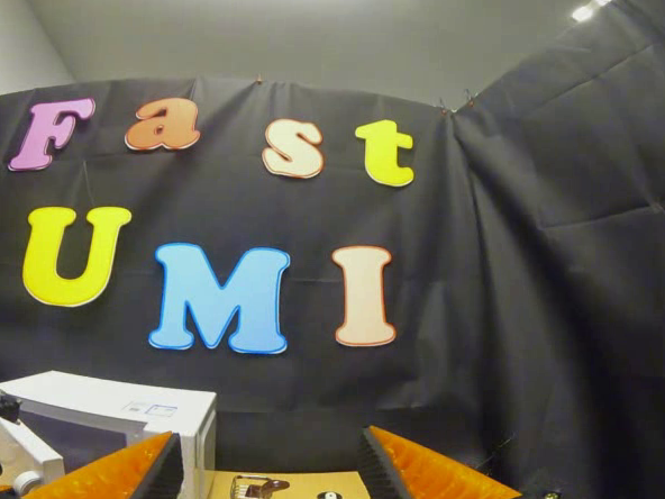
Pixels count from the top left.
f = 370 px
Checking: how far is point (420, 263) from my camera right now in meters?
1.003
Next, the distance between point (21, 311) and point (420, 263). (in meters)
1.118
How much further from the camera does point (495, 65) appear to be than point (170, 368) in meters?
1.367
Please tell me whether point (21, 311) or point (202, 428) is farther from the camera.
point (21, 311)
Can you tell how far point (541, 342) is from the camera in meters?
0.765
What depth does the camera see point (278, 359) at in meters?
0.838
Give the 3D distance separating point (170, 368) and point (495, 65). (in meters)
2.820
